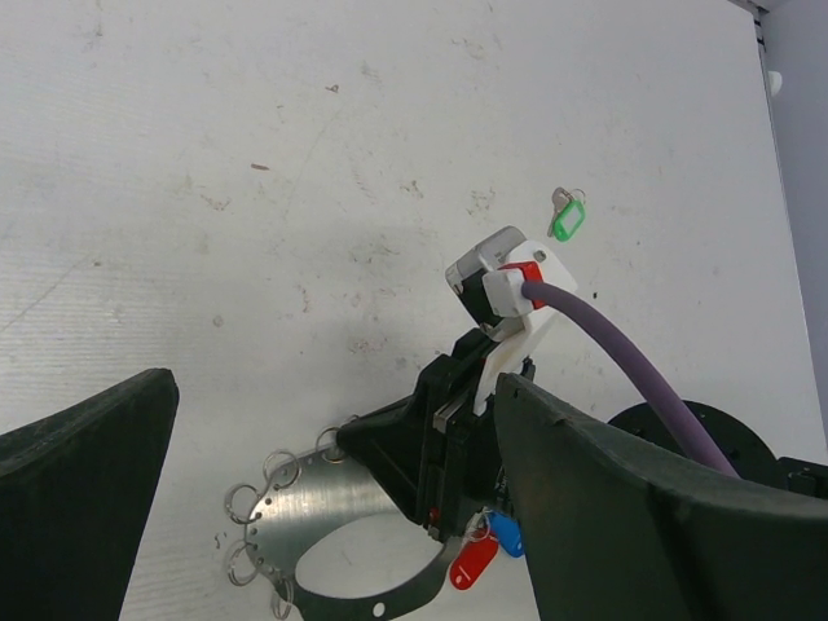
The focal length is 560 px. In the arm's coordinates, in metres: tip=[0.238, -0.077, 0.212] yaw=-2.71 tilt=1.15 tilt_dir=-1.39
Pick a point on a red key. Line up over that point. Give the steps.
Red key: pixel (479, 550)
Spot straight below the gripper: (176, 406)
Error right in the picture ≈ 0.221 m
Error up in the picture ≈ -0.099 m
Picture right, in the arm's axes = (cos(yaw), sin(yaw)) = (cos(-2.71), sin(-2.71)) = (-0.908, -0.418)
Picture up, in the arm's axes = (-sin(yaw), cos(yaw)) = (0.418, -0.908)
Move = error right * picture right + error up * picture up = 0.221 * (-0.908, -0.418) + (-0.099) * (0.418, -0.908) = (-0.242, -0.002) m
Target = tip + move = (0.238, -0.077) + (-0.242, -0.002) = (-0.004, -0.079) m
Length of the move = sqrt((-0.242)^2 + (-0.002)^2) = 0.242 m
Already lined up (within 0.02 m)? 0.242 >= 0.02, so no
